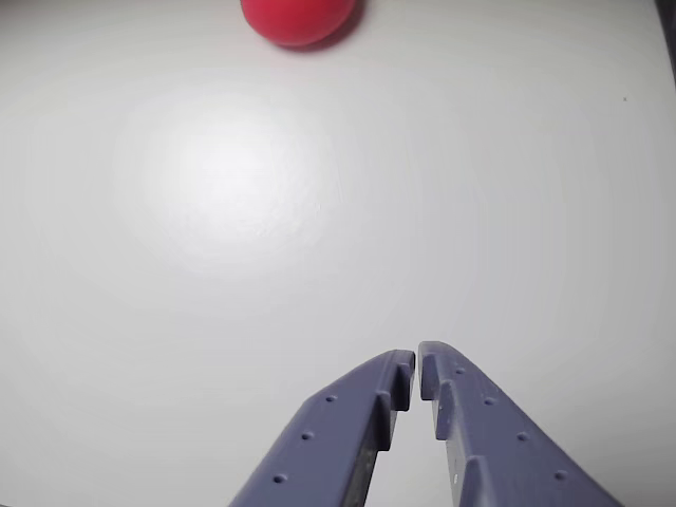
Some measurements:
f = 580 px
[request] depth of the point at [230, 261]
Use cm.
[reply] 28.6
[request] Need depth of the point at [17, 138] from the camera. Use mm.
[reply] 290
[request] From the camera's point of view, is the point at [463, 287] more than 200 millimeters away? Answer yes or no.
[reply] Yes.
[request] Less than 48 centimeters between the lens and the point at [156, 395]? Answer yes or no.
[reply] Yes.
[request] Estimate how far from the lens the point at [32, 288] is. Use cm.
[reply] 28.1
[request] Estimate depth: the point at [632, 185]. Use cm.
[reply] 29.8
